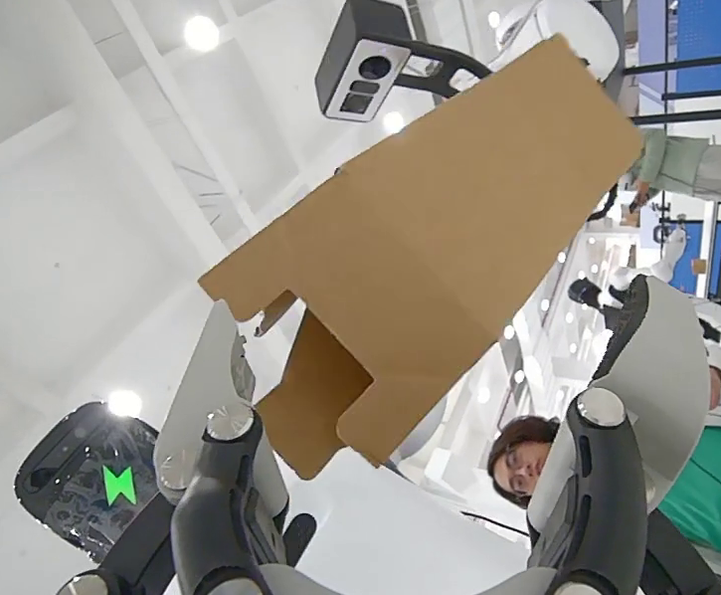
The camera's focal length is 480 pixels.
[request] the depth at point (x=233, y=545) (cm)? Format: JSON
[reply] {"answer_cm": 7.3}
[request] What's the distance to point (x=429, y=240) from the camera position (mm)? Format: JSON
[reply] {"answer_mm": 170}
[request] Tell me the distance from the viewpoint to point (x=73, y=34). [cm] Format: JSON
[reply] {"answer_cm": 287.9}
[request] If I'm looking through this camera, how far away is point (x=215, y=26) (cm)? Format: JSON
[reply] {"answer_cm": 335.0}
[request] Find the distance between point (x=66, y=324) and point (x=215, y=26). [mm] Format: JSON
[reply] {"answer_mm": 2125}
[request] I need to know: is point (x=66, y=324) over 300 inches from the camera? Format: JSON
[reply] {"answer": false}
